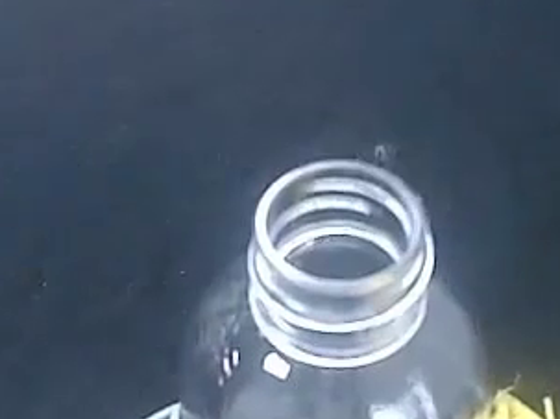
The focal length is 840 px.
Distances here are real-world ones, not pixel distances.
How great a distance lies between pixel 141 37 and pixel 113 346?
16.6 centimetres

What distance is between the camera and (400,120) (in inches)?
12.53

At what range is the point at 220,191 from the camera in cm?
29.8

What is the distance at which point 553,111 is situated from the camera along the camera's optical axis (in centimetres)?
31.5

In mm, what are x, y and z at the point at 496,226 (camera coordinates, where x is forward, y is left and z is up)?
(275, -71, -5)

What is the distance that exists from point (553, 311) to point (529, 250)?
0.082 feet

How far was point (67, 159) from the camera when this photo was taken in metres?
0.32

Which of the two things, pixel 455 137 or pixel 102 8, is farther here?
pixel 102 8

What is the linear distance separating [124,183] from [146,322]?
67 millimetres

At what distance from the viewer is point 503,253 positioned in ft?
0.87

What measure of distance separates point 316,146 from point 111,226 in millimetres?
79

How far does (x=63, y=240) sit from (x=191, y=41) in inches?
4.74

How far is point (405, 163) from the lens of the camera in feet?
0.99

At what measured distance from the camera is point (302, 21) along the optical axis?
1.216 feet

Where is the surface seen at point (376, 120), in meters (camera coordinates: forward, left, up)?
(0.319, -0.036, 0.033)

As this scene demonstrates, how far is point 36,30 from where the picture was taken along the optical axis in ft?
1.25

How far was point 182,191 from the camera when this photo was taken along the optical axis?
0.30 metres

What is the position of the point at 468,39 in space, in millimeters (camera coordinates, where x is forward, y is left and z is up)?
(352, -78, 70)

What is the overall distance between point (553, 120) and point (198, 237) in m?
0.14
